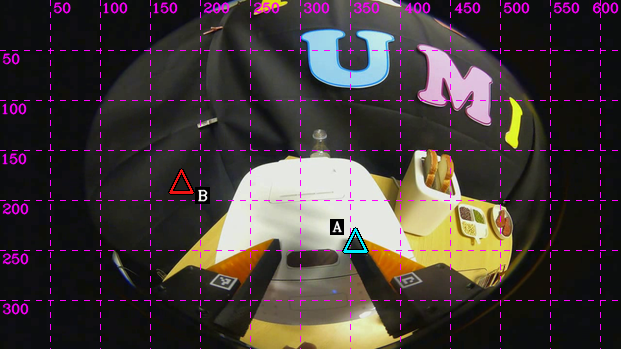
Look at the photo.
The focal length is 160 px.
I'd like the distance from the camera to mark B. 56.8cm
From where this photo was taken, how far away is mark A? 14.1cm
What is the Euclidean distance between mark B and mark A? 80.7cm
